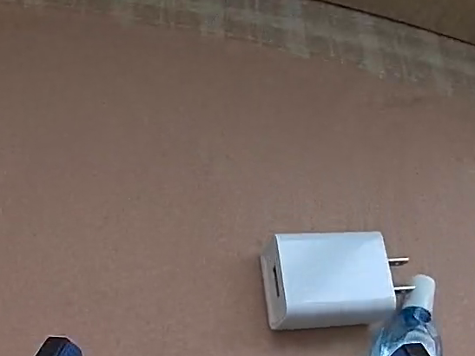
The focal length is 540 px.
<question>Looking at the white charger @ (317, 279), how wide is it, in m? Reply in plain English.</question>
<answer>Width-wise, the white charger @ (317, 279) comes in at 0.035 meters.</answer>
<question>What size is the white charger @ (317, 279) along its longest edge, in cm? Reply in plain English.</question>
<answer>The span of the white charger @ (317, 279) along its longest direction is 5.0 centimeters.</answer>
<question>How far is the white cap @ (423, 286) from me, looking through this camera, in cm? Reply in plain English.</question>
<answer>The white cap @ (423, 286) is at a depth of 20.3 centimeters.</answer>
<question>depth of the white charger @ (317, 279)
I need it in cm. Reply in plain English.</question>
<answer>In camera coordinates, the white charger @ (317, 279) has a depth of 19.4 centimeters.</answer>
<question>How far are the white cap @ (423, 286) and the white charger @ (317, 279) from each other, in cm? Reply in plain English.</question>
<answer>The distance from the white cap @ (423, 286) to the white charger @ (317, 279) is 4.6 centimeters.</answer>
